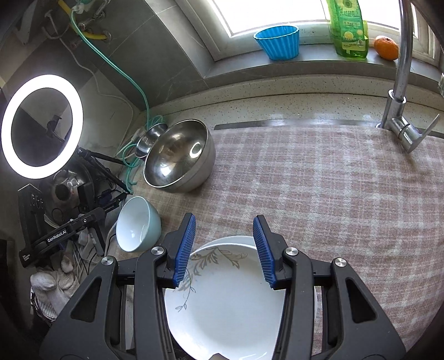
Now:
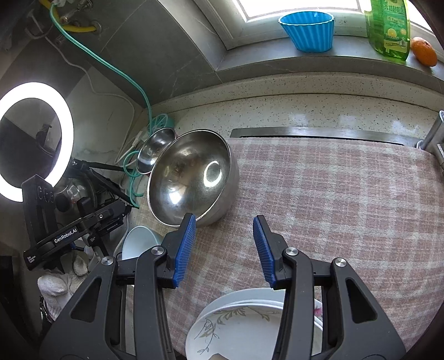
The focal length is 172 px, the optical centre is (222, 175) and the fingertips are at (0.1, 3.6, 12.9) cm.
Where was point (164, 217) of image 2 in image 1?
[156, 184]
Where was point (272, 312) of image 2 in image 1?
[240, 256]
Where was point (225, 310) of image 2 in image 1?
[200, 254]
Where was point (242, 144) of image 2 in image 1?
[221, 134]
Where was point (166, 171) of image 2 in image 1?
[161, 149]
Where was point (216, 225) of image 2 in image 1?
[197, 194]
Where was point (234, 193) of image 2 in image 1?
[211, 167]
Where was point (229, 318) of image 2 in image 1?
[204, 268]
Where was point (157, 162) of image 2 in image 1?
[153, 146]
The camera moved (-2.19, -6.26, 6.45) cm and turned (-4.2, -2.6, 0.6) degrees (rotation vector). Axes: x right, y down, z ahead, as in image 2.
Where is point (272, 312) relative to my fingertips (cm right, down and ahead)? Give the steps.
Same point in image 1: (240, 256)
Lens distortion: too large to triangulate
Depth by eye ≈ 13.4 cm
Right of the camera ≈ 5.3 cm
Down from the camera ≈ 14.7 cm
Offset = (right, down, depth) − fingertips = (5.3, 14.7, 13.4) − (0.1, 3.6, 12.9) = (5.2, 11.1, 0.5) cm
Between the fingers? no
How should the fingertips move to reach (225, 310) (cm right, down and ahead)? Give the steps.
Same point in image 1: (200, 254)
Lens distortion: too large to triangulate
Depth by eye ≈ 14.6 cm
Right of the camera ≈ 0.3 cm
Down from the camera ≈ 15.0 cm
Offset = (right, down, depth) − fingertips = (0.3, 15.0, 14.6) − (0.1, 3.6, 12.9) = (0.2, 11.4, 1.7) cm
Between the fingers? no
